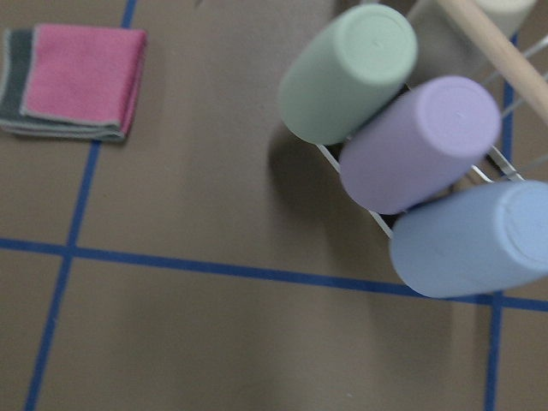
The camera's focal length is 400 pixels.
Q: How far off is point x=250, y=247 from point x=173, y=295? Give it in mm.
A: 87
Q: Length of the straight line joining point x=8, y=357 and point x=279, y=248? Give it in mm.
A: 270
Q: Is point x=390, y=69 at less than 150 mm from the camera?
A: no
